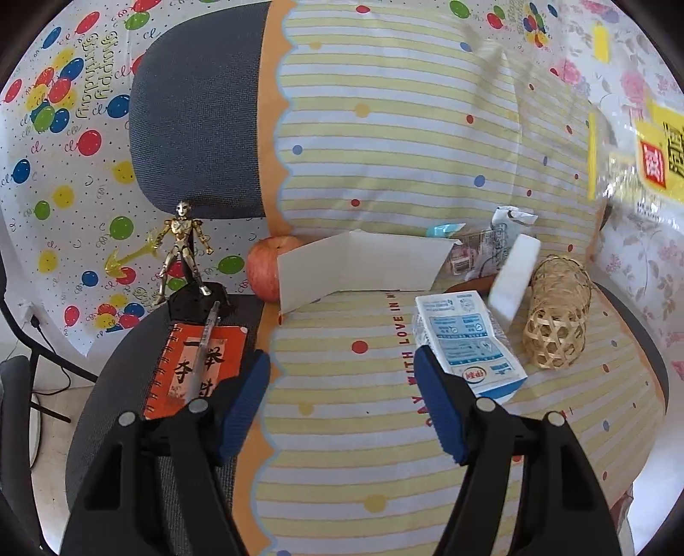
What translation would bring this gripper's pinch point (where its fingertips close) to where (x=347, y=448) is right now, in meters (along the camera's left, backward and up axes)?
(-0.004, -0.033, -0.080)

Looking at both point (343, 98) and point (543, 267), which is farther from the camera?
point (543, 267)

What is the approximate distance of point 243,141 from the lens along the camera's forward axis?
21.6cm

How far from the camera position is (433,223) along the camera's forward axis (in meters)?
0.277

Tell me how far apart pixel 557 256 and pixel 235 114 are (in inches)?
15.47

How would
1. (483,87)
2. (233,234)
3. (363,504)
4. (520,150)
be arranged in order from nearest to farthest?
(363,504) → (483,87) → (520,150) → (233,234)

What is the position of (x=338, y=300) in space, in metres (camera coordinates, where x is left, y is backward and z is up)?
(0.003, -0.289, -0.013)

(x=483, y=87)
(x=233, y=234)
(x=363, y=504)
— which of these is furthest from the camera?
(x=233, y=234)

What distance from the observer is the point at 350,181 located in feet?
0.809

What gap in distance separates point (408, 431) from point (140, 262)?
498 mm

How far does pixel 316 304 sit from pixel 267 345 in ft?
0.238

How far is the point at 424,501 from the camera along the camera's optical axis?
12.8cm

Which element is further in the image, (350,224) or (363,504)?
(350,224)

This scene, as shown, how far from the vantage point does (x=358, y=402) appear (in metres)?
0.194

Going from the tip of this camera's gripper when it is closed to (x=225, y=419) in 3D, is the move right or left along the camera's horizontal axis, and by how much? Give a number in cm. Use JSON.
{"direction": "left", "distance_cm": 3.6}

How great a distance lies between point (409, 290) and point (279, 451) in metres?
0.232

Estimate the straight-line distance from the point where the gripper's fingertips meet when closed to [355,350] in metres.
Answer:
0.107

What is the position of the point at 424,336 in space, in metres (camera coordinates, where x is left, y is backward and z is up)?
(-0.068, -0.207, -0.040)

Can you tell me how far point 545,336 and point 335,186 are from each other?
248 mm

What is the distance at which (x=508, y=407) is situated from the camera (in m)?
0.170

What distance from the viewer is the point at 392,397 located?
196 mm

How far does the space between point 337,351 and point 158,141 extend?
28.8 cm

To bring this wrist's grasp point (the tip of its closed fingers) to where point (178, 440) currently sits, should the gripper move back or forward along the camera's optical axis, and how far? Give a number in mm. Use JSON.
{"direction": "back", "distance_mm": 76}

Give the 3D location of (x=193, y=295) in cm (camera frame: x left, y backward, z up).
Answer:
(16.7, -26.4, -0.7)

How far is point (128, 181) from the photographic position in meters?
0.286

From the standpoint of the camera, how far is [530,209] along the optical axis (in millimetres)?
282

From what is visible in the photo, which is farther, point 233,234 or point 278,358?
point 233,234
